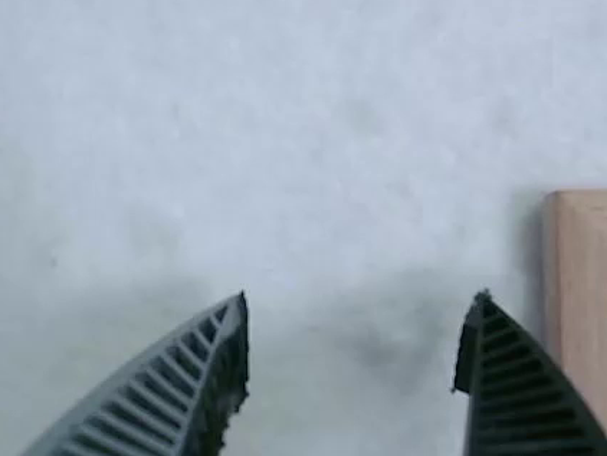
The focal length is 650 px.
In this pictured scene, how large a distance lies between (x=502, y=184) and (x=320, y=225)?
0.128ft

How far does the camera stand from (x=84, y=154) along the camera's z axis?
147 millimetres

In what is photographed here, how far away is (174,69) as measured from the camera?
14.6cm

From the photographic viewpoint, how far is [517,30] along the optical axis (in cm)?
13.9

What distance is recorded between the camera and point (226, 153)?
0.143 m

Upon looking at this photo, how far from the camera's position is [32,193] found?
0.147 meters

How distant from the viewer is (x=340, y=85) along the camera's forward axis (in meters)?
0.142

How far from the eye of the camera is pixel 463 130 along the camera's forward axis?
0.455 feet

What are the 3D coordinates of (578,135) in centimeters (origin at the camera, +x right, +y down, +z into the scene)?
(5.7, -1.9, 13.6)

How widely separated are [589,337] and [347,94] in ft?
0.229

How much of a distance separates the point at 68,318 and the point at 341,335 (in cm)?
6.1

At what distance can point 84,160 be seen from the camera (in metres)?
0.147

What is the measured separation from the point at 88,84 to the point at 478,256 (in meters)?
0.095

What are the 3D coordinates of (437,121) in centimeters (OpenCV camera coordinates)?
(2.9, -2.3, 13.9)

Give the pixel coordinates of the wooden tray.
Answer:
(576, 291)
